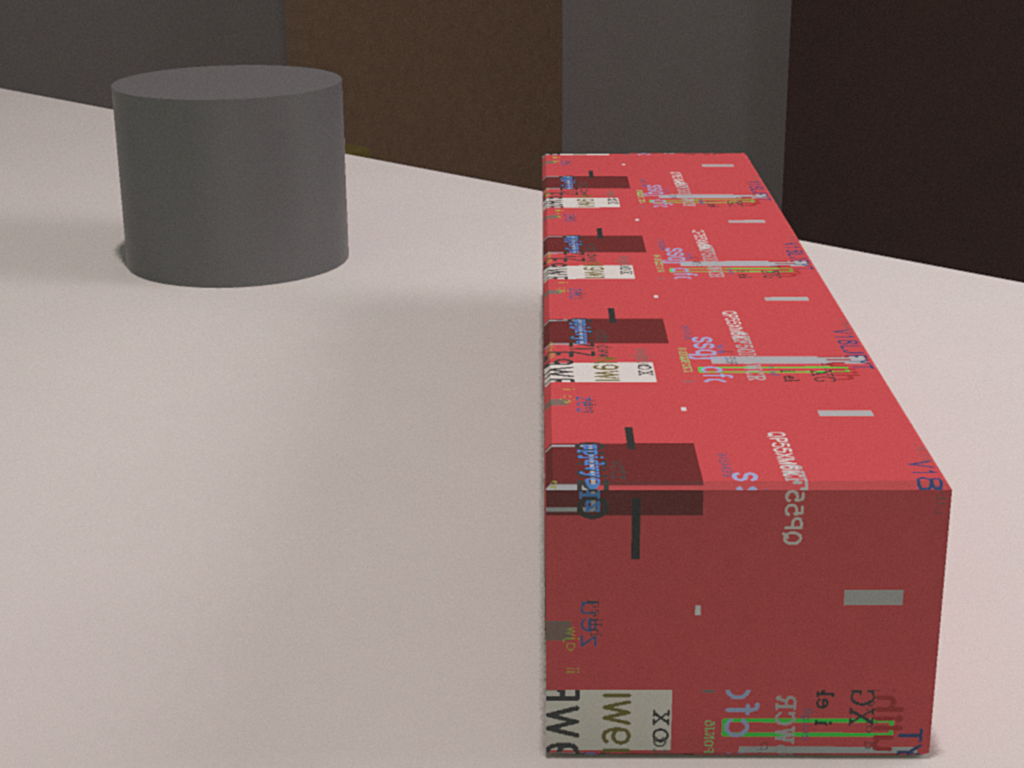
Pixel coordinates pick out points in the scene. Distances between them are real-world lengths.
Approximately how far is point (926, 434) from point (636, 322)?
82 mm

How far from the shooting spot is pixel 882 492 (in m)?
0.186

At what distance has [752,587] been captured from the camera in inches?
7.50

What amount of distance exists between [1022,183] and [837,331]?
2386 millimetres

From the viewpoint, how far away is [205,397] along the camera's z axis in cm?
32.4

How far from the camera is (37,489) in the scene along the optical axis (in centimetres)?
28.0

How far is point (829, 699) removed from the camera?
19.5cm

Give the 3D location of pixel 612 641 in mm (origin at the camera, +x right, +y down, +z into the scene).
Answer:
(12, 31, 193)

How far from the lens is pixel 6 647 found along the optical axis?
226mm

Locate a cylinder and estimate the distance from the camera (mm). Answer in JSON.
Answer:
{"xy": [232, 174], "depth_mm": 390}

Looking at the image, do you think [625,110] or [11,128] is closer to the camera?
[11,128]

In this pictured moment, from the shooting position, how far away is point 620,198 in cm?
32.6

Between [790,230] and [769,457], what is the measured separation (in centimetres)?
11.4

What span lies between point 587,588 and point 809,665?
2.8 cm

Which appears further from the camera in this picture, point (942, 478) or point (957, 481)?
point (957, 481)

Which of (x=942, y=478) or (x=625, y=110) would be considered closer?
(x=942, y=478)

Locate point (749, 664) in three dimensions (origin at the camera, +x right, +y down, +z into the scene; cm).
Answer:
(2.8, 3.3, 19.4)

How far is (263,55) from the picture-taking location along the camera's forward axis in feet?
10.462
